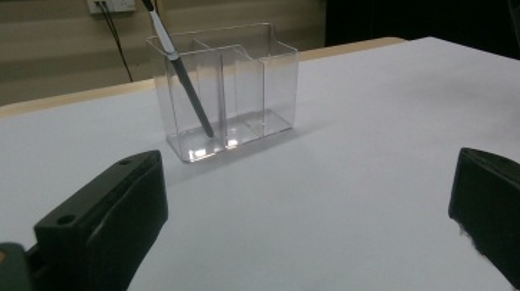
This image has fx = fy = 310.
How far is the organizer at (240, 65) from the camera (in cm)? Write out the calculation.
Physical size ≈ 13.1 cm
Edges: (159, 101), (297, 76)
Size in pixels = √((297 - 159)² + (101 - 76)²) = 140 px
Depth = focal length × physical size / size in pixels = 310 × 13.1 / 140 = 29.0 cm
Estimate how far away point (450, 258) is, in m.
0.206
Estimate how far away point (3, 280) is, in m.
0.045
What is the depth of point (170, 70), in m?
0.238
